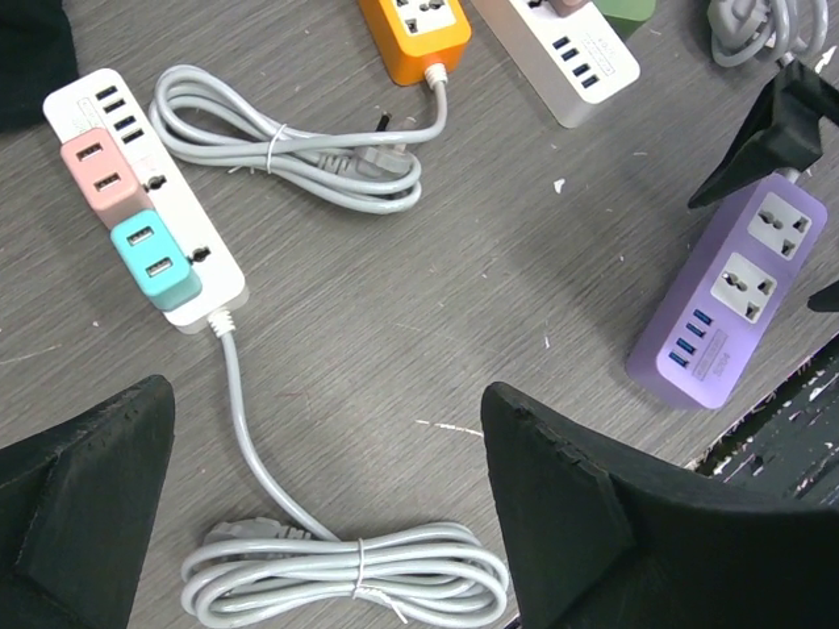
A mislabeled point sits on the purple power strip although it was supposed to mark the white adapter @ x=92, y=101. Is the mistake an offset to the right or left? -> Right
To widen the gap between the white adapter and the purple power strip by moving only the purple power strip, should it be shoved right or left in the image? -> Right
